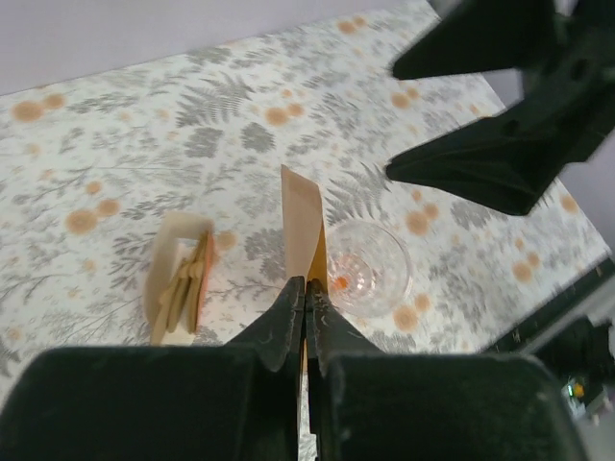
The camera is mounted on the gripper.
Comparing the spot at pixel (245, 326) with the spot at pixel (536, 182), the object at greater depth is the spot at pixel (245, 326).
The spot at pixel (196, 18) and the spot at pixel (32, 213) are 40.1 centimetres apart.
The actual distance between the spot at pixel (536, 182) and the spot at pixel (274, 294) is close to 43.1 centimetres.
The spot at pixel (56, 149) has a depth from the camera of 55.9 centimetres.
